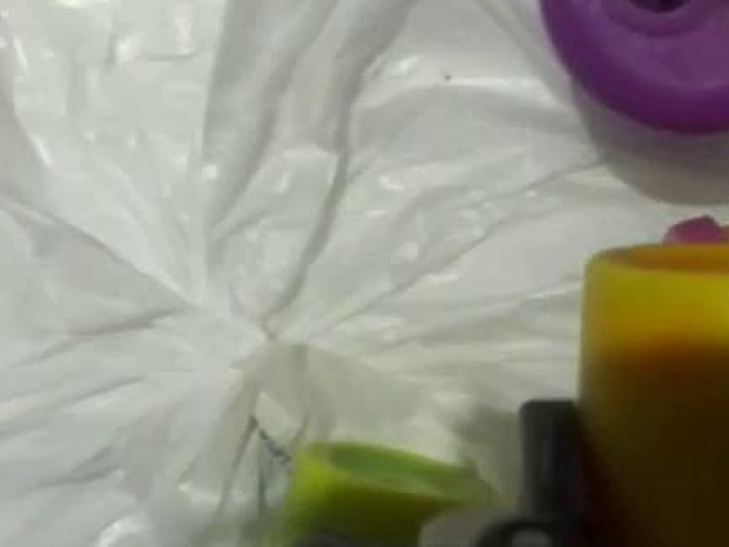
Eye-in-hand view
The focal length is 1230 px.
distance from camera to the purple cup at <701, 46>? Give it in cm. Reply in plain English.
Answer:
Around 16.5 centimeters.
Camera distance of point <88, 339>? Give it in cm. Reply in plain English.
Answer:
Roughly 25.0 centimeters from the viewpoint.
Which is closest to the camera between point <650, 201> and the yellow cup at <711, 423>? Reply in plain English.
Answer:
Going with the yellow cup at <711, 423>.
